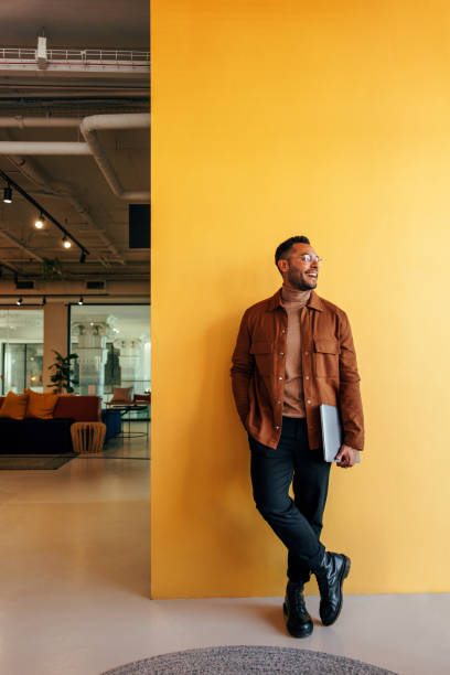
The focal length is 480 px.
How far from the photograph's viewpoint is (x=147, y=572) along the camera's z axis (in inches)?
111

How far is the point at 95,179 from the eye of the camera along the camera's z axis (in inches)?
269

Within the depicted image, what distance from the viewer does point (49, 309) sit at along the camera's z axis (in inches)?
505

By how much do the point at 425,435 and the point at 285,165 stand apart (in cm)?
168

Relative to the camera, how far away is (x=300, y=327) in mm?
2291

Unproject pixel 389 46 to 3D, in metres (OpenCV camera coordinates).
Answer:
(0.94, -1.65, 2.70)

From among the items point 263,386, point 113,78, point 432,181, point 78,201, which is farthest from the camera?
point 78,201

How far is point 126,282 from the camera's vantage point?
12.6m

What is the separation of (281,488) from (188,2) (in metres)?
2.66

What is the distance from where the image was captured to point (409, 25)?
107 inches

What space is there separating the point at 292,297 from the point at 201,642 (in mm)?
1597

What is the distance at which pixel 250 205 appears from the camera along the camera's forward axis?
2.64 metres

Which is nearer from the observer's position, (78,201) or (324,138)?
(324,138)

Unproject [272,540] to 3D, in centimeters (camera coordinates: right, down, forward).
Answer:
(26, 108, 253)

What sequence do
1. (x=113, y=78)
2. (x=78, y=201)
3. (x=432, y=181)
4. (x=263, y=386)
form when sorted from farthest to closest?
1. (x=78, y=201)
2. (x=113, y=78)
3. (x=432, y=181)
4. (x=263, y=386)

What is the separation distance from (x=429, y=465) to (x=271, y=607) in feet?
3.66

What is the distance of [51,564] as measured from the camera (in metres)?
2.96

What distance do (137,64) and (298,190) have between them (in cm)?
177

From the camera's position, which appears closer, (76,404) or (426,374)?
(426,374)

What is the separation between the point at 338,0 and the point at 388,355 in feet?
6.67

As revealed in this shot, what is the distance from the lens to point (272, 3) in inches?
106

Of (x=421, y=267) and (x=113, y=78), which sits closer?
(x=421, y=267)

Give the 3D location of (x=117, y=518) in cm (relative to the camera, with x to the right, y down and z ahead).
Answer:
(-89, 149, 391)
